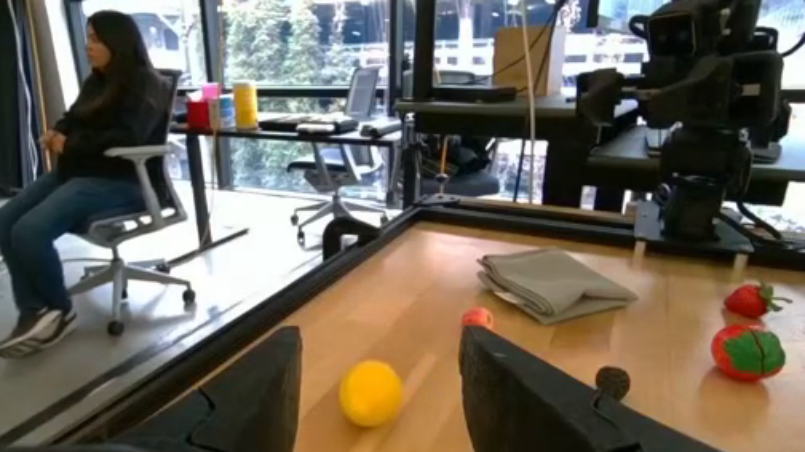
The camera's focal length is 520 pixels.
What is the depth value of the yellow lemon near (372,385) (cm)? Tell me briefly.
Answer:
From the viewpoint of this photo, the yellow lemon near (372,385) is 35.3cm away.
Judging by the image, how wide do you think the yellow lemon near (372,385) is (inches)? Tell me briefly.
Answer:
To grasp the yellow lemon near (372,385), the gripper must open about 1.7in.
